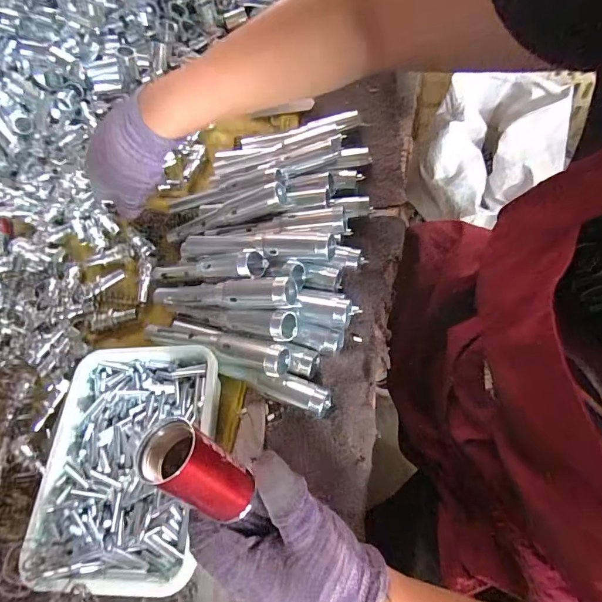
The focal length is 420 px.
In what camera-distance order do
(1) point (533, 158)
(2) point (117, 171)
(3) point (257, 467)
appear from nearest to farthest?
1. (3) point (257, 467)
2. (2) point (117, 171)
3. (1) point (533, 158)

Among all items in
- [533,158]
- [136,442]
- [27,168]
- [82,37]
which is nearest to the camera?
[136,442]

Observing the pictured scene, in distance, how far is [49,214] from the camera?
0.478m

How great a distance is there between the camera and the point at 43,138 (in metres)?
0.528

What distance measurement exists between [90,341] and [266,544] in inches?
10.92

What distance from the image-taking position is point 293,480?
9.02 inches

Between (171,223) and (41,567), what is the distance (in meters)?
0.327

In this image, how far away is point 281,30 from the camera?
32.7 centimetres

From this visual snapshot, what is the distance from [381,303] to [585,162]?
8.56 inches

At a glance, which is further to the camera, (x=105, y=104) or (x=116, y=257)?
(x=105, y=104)

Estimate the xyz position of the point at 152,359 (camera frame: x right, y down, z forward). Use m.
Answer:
(-0.130, 0.052, 0.367)

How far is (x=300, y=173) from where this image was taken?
44.1cm

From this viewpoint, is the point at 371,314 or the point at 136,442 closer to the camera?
the point at 136,442

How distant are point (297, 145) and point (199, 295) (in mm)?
203

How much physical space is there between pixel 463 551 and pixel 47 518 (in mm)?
354

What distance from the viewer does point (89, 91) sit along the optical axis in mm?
572

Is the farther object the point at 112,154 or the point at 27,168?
the point at 27,168

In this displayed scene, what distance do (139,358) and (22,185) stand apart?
0.292 meters

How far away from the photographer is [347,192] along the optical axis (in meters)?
0.444

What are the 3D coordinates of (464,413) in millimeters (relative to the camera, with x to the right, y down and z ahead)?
(153, 105, 393)

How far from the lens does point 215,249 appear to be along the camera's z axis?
391 millimetres

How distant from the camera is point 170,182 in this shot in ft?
1.610

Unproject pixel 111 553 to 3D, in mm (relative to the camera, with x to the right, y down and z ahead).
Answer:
(-132, 176, 292)
